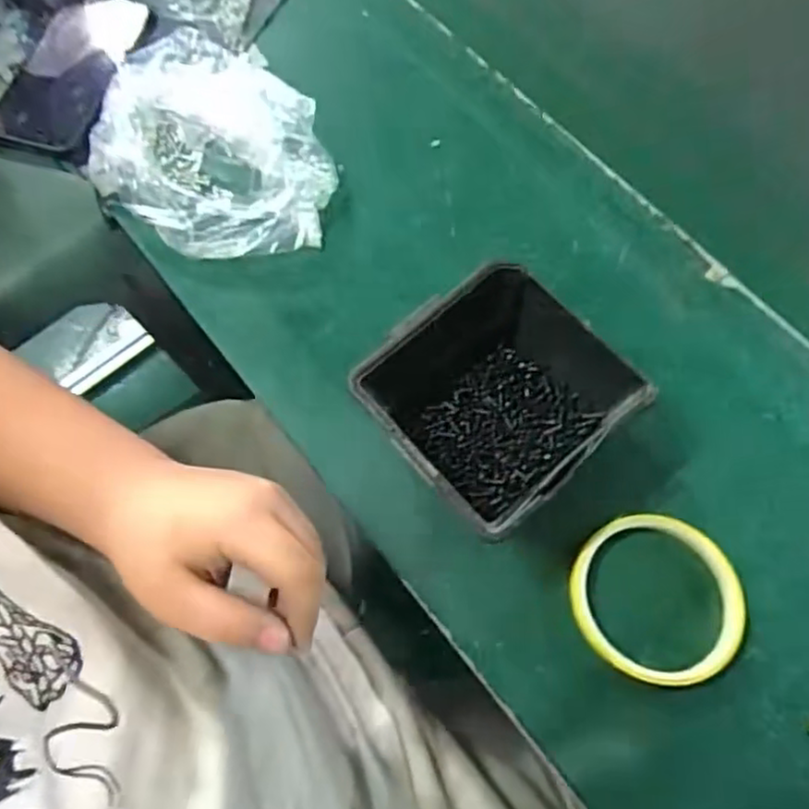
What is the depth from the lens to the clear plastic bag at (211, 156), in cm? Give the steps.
Edges: (84, 170), (338, 172)
Real size across the line of sight ≈ 17.8 cm
Size in pixels = √((338 − 84)² + (172 − 170)²) = 254 px
Focal length ≈ 680 px
Distance from the camera = focal length × real size / size in pixels = 680 × 17.8 / 254 = 47.7 cm
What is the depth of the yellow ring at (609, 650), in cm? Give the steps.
Edges: (569, 602), (746, 603)
Real size across the line of sight ≈ 9.6 cm
Size in pixels = √((746 − 569)² + (603 − 602)²) = 177 px
Distance from the camera = focal length × real size / size in pixels = 680 × 9.6 / 177 = 36.9 cm
